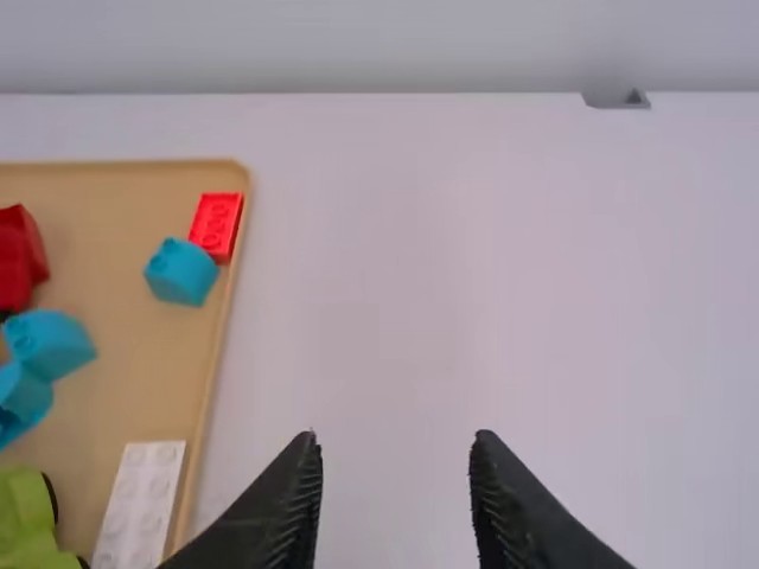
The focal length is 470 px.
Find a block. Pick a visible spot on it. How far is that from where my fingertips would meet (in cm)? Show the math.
Where the fingertips would meet: at (392, 457), depth: about 9.5 cm
Block: at (180, 273), depth: about 29.3 cm
Forward = object depth - fingertip depth = 29.3 - 9.5 = 19.8 cm
Right of the fingertips: about -13.3 cm
Down from the fingertips: about -4.5 cm
Total distance = sqrt(forward^2 + right^2 + down^2) = sqrt(19.8^2 + (-13.3)^2 + (-4.5)^2) = 24.3 cm
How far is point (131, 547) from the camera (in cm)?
21.1
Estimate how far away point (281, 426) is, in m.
0.261
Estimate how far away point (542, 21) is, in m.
0.453
